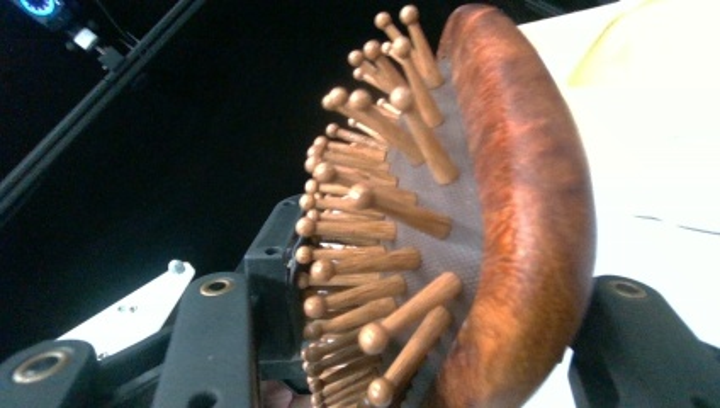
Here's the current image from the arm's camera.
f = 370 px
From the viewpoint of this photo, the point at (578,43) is 39.9 centimetres away.
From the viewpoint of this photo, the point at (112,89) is 87.2 centimetres away.
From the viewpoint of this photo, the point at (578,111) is 18.9 centimetres away.
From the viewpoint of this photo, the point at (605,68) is 21.4 centimetres away.
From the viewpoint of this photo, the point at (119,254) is 96.9 centimetres away.
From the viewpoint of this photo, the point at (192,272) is 16.8 centimetres away.
